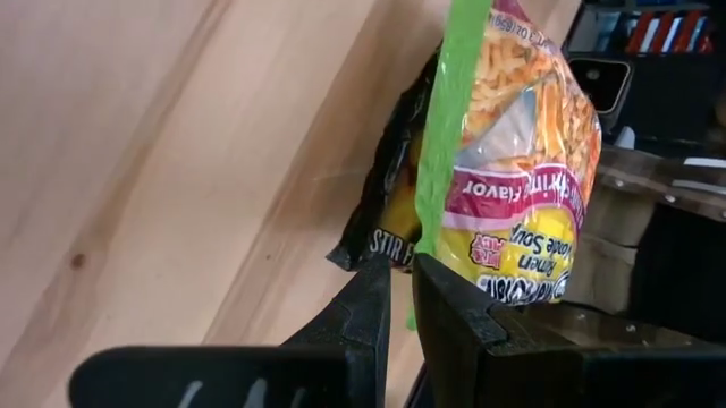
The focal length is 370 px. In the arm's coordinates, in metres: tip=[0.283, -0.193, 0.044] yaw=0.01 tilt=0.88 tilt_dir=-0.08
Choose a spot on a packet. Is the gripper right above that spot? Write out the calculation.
Packet: pixel (511, 149)
Going straight down, the gripper lands at: (302, 228)
Offset right in the picture ≈ 0.052 m
Offset up in the picture ≈ 0.027 m
Picture right, in the arm's axes = (cos(yaw), sin(yaw)) = (cos(0.01), sin(0.01)) = (1.000, 0.010)
Picture up, in the arm's axes = (-sin(yaw), cos(yaw)) = (-0.010, 1.000)
Move = offset right × picture right + offset up × picture up = 0.052 × (1.000, 0.010) + 0.027 × (-0.010, 1.000) = (0.052, 0.028) m
Goal = tip + move = (0.283, -0.193) + (0.052, 0.028) = (0.335, -0.165) m
Distance to move = √(0.052² + 0.028²) = 0.059 m
Lined up (within 0.02 m)? 0.059 ≥ 0.02, so no
